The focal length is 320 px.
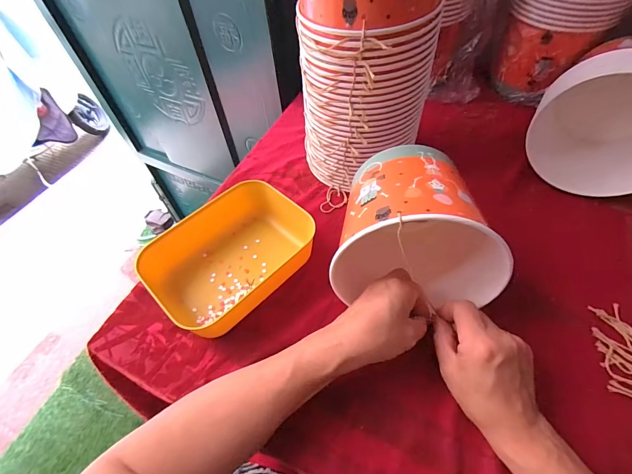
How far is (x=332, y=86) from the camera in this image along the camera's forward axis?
36.5 centimetres

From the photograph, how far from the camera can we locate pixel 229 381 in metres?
0.292

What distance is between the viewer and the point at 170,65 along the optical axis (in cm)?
75.8

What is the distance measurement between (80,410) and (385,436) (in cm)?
123.2

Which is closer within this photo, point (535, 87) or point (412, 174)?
point (412, 174)

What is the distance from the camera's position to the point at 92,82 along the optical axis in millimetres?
999

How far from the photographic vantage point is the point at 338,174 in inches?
18.45

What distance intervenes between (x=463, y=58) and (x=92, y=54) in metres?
0.995

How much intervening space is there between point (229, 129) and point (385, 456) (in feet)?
2.544

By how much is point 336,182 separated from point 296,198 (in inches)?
2.57

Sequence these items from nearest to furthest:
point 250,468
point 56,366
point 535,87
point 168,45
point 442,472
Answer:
point 442,472, point 250,468, point 535,87, point 168,45, point 56,366

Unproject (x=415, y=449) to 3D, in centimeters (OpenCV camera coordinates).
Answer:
(9.2, 19.6, 29.6)

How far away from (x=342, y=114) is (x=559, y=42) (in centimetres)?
40.7

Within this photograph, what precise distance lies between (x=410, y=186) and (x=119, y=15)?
2.659 feet

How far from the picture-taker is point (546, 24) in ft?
1.635

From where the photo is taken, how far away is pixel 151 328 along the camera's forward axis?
0.379 metres

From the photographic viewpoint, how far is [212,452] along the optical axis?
259 mm

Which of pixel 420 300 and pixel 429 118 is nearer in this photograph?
pixel 420 300

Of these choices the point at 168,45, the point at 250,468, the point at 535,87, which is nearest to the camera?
the point at 250,468

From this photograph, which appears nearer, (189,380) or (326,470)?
(326,470)

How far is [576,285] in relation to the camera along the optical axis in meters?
0.380

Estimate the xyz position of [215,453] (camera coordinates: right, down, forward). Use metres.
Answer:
(-0.082, 0.176, 0.260)

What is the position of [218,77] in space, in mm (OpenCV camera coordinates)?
(-220, -360, 724)
